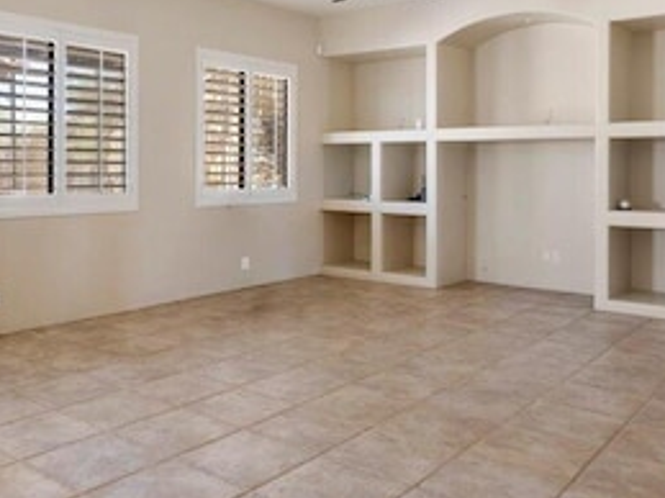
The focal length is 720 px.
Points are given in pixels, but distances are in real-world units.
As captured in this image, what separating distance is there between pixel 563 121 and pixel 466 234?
163cm

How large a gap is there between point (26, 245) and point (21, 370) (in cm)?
131

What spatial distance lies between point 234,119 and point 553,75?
11.0 ft

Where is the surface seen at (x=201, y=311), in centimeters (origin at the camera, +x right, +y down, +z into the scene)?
(-119, 55, 649)

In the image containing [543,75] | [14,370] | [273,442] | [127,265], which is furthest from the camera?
[543,75]

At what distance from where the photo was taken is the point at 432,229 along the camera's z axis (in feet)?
25.8

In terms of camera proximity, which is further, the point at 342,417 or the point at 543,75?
the point at 543,75

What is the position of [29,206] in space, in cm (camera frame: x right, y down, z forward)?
(-240, -34, 547)

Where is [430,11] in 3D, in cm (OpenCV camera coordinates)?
(101, -254, 763)

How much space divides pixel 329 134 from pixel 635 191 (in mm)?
3239

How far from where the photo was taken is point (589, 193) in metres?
7.70

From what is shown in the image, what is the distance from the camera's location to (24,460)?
10.7 feet

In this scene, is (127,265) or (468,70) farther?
(468,70)

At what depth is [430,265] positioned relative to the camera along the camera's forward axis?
7943 mm

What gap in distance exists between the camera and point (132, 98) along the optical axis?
616cm

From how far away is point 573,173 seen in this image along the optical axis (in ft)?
25.6

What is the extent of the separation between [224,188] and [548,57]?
3.66m

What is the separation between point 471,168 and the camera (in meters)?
8.40

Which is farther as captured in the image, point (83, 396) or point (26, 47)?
point (26, 47)

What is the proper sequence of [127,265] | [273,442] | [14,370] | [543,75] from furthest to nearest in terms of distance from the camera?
[543,75]
[127,265]
[14,370]
[273,442]

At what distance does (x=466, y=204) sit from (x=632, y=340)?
284 cm

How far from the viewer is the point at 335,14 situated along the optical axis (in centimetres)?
823

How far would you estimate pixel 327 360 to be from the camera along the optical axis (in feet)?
16.7
